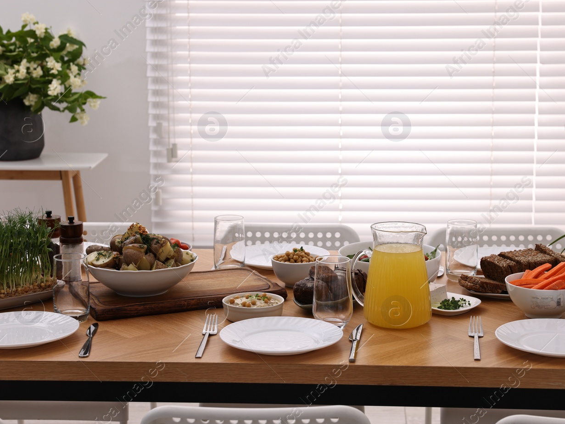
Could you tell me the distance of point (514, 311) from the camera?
140 cm

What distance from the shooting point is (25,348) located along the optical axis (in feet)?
3.98

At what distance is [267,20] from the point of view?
2.89 metres

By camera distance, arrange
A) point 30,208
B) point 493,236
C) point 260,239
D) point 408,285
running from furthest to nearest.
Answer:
point 30,208, point 493,236, point 260,239, point 408,285

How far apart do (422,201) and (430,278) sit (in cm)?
155

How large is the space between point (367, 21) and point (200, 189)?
1031 mm

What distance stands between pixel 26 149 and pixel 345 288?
5.82 feet

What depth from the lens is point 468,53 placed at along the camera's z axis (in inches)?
112

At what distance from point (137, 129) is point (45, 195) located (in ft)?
1.69

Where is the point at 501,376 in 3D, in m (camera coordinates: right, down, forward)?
(0.36, 0.27, 1.09)

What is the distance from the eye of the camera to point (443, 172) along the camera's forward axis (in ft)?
9.67

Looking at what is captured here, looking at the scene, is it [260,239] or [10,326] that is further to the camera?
[260,239]

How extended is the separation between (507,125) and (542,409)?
6.42 feet

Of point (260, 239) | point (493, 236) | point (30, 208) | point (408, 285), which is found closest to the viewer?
point (408, 285)

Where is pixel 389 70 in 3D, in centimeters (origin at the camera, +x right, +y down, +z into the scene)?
(46, -61, 288)

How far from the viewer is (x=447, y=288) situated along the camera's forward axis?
154cm

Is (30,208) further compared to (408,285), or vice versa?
(30,208)

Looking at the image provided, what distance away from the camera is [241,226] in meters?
1.67

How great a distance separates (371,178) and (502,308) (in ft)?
5.20

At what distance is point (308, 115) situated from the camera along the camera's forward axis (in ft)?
9.71

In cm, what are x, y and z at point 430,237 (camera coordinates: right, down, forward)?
(48, 8, 213)

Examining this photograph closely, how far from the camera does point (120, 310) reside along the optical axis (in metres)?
1.37

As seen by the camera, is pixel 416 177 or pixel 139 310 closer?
pixel 139 310
